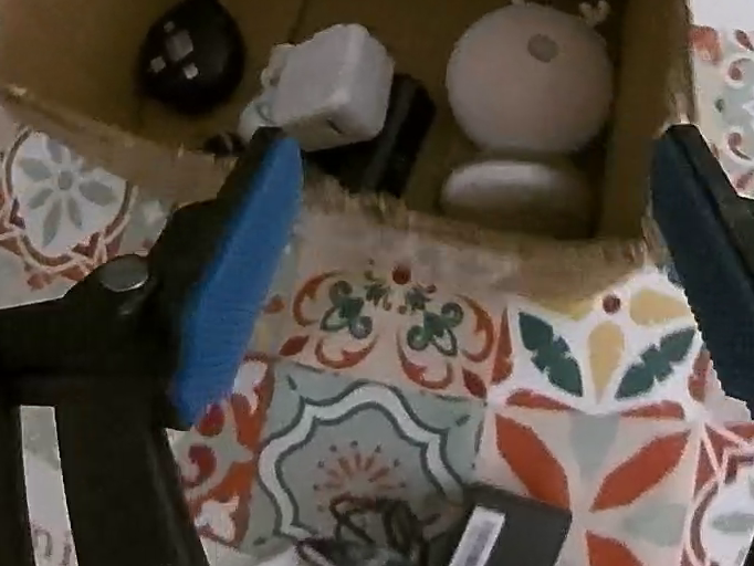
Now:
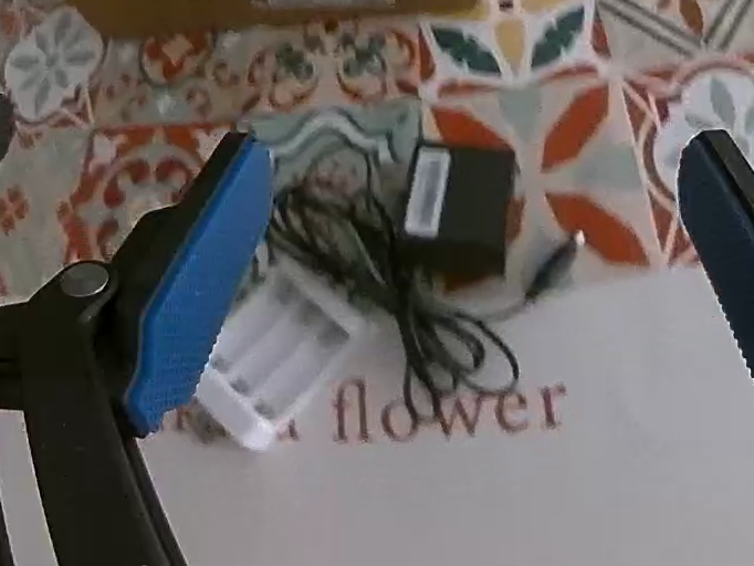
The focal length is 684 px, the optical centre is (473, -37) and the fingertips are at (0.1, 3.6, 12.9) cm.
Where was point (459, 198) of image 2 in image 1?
[501, 556]
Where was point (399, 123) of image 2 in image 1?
[457, 424]
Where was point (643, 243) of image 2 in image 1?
out of view
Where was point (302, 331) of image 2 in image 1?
out of view
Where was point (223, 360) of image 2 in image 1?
out of view
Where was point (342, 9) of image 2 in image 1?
[419, 249]
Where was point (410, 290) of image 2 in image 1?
out of view
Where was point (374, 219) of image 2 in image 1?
[411, 549]
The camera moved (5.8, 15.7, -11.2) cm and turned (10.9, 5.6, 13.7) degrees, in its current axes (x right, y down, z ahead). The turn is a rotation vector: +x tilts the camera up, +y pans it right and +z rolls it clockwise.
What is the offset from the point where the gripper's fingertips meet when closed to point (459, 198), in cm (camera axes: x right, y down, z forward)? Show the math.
Match in image 1: (501, 556)
Lens distortion: too large to triangulate
Depth by eye ≈ 24.9 cm
Right of the camera ≈ -0.5 cm
Down from the camera ≈ 8.9 cm
Offset = (right, down, depth) - fingertips = (-0.5, 8.9, 24.9) - (0.1, 3.6, 12.9) = (-0.6, 5.3, 12.0) cm
Would the fingertips close on that exact spot? no
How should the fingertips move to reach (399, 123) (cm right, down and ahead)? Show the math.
Match in image 1: (457, 424)
Lens distortion: too large to triangulate
Depth by eye ≈ 30.9 cm
Right of the camera ≈ -3.4 cm
Down from the camera ≈ 7.4 cm
Offset = (right, down, depth) - fingertips = (-3.4, 7.4, 30.9) - (0.1, 3.6, 12.9) = (-3.5, 3.8, 18.0) cm
Would the fingertips close on that exact spot? no
